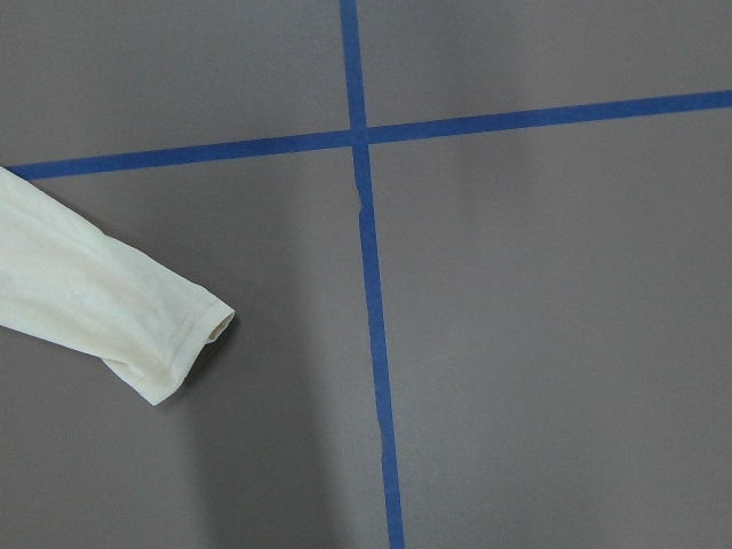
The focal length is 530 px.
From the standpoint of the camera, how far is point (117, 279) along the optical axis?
1.078 feet

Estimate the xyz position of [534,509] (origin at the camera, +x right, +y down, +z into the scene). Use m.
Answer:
(0.108, 0.153, 0.342)

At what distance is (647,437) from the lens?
337 mm

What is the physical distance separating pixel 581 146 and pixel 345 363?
19.6 cm

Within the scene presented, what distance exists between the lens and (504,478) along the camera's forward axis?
341 millimetres

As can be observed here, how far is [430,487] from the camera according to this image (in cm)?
34.3

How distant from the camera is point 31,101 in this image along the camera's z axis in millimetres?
326

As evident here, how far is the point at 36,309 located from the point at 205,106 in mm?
167

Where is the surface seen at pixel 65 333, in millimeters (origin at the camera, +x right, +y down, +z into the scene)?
(-191, 38, 334)

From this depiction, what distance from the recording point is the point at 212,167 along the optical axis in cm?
32.7

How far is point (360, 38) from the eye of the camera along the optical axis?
1.035ft

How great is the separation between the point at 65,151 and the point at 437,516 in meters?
0.33

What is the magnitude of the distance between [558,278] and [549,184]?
0.06m

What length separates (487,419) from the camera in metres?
0.34

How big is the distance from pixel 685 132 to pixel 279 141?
244 mm

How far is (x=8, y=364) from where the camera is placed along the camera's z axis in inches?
13.70

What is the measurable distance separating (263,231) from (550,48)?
205 millimetres

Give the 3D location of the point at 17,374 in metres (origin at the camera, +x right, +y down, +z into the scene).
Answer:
(-0.231, 0.067, 0.348)
